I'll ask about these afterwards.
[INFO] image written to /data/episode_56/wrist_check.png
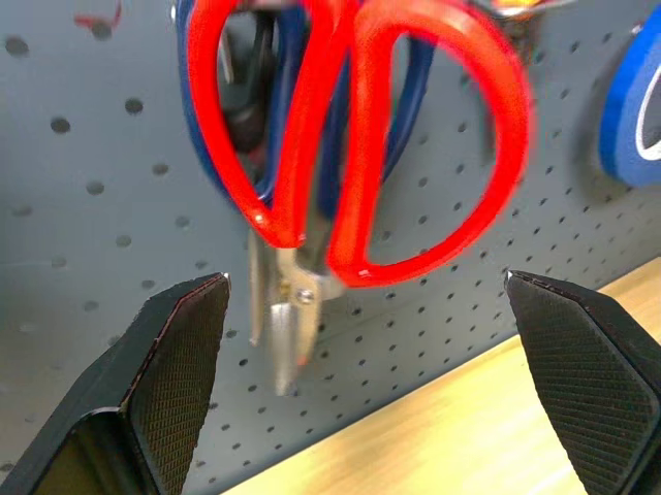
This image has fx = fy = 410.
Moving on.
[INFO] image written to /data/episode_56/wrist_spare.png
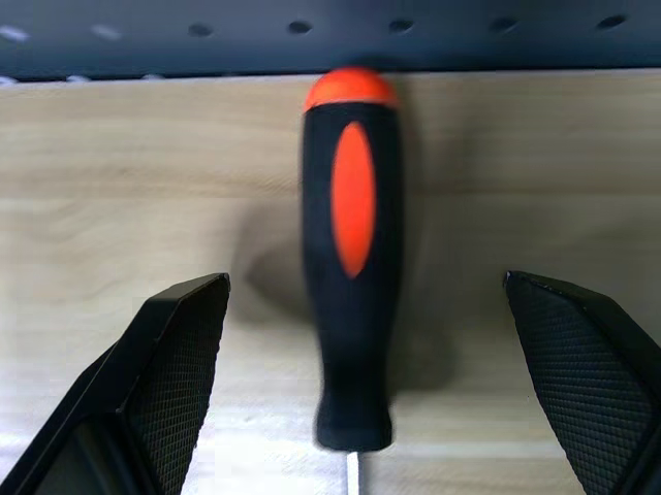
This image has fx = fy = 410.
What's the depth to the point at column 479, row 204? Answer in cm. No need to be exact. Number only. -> 11
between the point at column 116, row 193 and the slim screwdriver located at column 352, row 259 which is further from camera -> point at column 116, row 193
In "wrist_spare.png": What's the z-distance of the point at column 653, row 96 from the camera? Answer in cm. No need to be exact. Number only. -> 11
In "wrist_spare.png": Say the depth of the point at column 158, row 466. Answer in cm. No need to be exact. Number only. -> 6
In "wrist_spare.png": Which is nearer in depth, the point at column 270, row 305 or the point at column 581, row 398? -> point at column 581, row 398
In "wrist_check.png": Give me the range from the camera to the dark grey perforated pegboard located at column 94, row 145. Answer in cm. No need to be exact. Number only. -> 15
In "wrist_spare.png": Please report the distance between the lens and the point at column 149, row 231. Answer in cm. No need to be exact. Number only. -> 12
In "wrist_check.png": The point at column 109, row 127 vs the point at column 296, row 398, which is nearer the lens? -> point at column 109, row 127
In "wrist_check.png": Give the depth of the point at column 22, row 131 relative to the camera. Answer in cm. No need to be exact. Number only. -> 14
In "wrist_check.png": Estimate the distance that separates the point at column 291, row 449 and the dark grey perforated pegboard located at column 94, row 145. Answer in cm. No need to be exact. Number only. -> 25
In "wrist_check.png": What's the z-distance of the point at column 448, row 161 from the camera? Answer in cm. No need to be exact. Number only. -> 21
